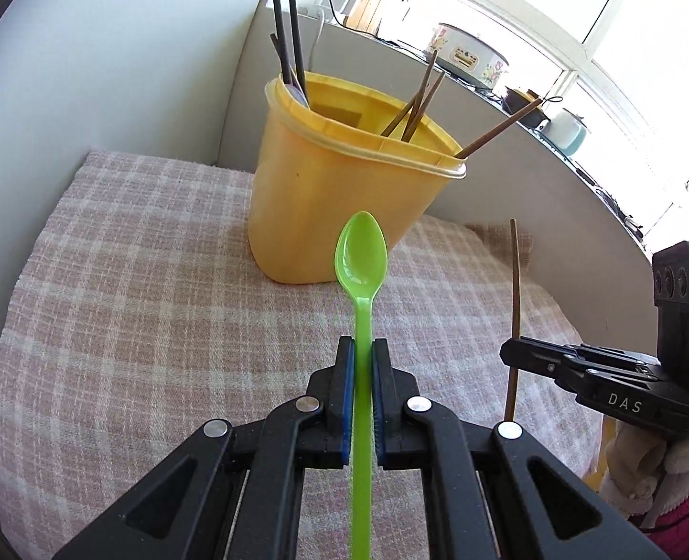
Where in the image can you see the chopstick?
[515,276]

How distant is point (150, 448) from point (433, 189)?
0.262m

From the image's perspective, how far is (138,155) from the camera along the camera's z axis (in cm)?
27.5

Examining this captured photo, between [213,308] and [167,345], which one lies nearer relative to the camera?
[167,345]

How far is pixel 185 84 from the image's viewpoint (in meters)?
0.286

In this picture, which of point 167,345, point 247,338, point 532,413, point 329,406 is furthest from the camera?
point 532,413

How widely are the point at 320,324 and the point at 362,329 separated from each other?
0.125 m

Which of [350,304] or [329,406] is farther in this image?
[350,304]

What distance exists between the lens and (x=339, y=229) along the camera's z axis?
214mm

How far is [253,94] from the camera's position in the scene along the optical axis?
0.441 m

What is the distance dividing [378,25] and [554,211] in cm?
75.4

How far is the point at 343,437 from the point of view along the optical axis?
72 millimetres

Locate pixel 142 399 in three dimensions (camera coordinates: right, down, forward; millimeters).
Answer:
(-133, 78, 148)

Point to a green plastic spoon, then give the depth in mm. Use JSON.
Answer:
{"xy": [361, 261], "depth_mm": 136}

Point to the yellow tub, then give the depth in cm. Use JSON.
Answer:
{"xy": [330, 208], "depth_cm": 19.7}

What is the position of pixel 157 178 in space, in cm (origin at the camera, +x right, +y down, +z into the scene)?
(-21.0, -11.1, 26.7)

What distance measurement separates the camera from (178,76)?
0.263 meters

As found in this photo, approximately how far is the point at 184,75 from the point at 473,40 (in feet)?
2.505

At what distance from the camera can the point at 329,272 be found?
0.842ft

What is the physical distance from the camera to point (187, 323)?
19.6 centimetres
